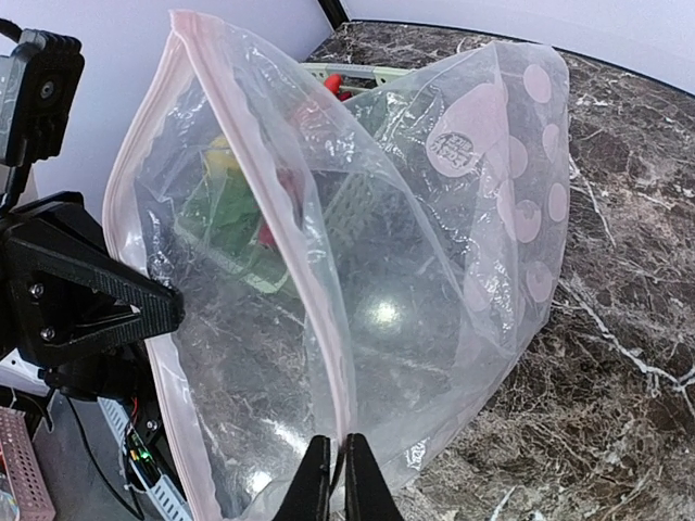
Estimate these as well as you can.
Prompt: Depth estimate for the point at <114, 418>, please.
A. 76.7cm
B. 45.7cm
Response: B.

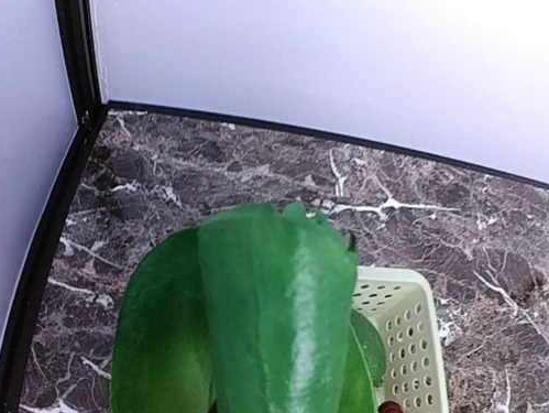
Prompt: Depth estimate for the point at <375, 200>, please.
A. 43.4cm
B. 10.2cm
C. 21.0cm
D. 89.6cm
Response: A.

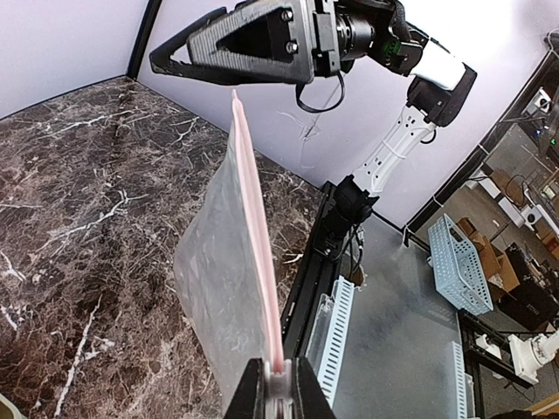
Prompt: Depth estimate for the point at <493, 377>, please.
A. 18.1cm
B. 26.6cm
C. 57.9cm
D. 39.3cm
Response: C.

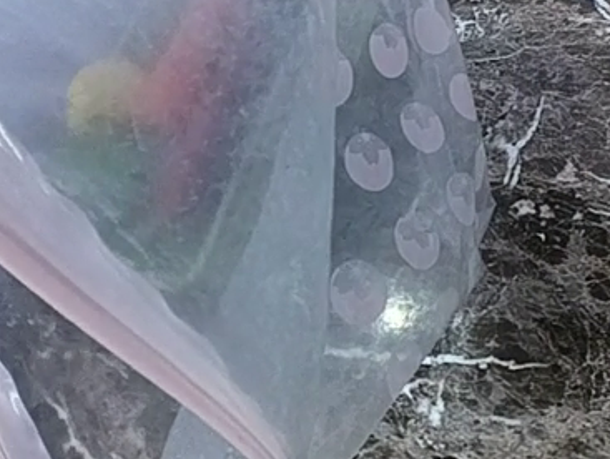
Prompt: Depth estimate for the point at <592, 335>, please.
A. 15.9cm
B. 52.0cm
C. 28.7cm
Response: C.

